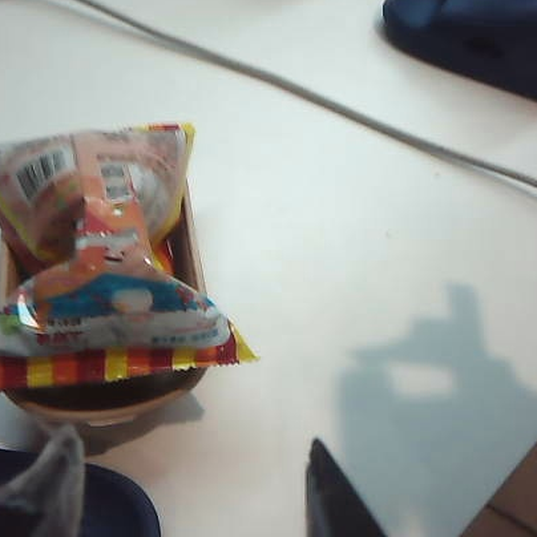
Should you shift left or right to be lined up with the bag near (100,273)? Left, that's it.
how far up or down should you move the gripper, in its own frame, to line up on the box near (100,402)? The gripper should go 150 millimetres down.
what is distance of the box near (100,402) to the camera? Looks like 307 millimetres.
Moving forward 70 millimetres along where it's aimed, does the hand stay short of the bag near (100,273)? yes
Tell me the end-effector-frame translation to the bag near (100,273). Move 62 millimetres left, 77 millimetres down and 166 millimetres forward.
